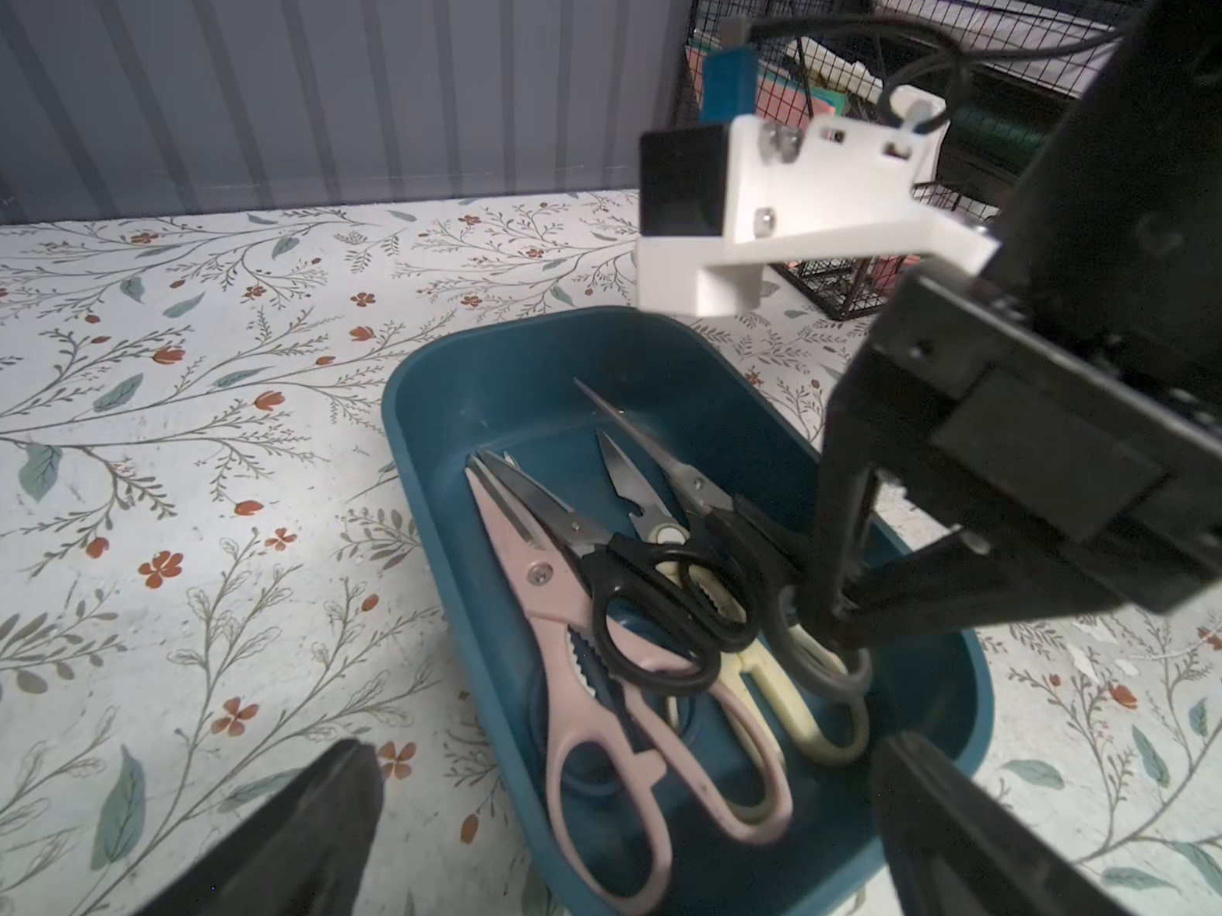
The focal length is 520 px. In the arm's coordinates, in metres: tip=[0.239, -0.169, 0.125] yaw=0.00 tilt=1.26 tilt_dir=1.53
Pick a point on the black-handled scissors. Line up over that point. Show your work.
Black-handled scissors: at (618, 562)
Where the gripper would land: (585, 885)
Offset right in the image ≈ 0.009 m
Offset up in the image ≈ 0.101 m
Image right, in the arm's axes = (cos(yaw), sin(yaw)) = (cos(0.00), sin(0.00)) = (1.000, 0.000)
Image up, in the arm's axes = (-sin(yaw), cos(yaw)) = (0.000, 1.000)
Move = offset right × image right + offset up × image up = 0.009 × (1.000, 0.000) + 0.101 × (0.000, 1.000) = (0.009, 0.101) m
New position = tip + move = (0.239, -0.169) + (0.009, 0.101) = (0.248, -0.068) m
Distance to move = √(0.009² + 0.101²) = 0.101 m
Lined up already (within 0.02 m)? 0.101 ≥ 0.02, so no
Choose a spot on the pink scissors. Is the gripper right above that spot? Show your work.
Pink scissors: at (546, 585)
Where the gripper would land: (585, 885)
Offset right in the image ≈ -0.022 m
Offset up in the image ≈ 0.094 m
Image right, in the arm's axes = (cos(yaw), sin(yaw)) = (cos(0.00), sin(0.00)) = (1.000, 0.000)
Image up, in the arm's axes = (-sin(yaw), cos(yaw)) = (0.000, 1.000)
Move = offset right × image right + offset up × image up = -0.022 × (1.000, 0.000) + 0.094 × (0.000, 1.000) = (-0.022, 0.094) m
New position = tip + move = (0.239, -0.169) + (-0.022, 0.094) = (0.217, -0.075) m
Distance to move = √((-0.022)² + 0.094²) = 0.097 m
Lined up (within 0.02 m)? 0.097 ≥ 0.02, so no
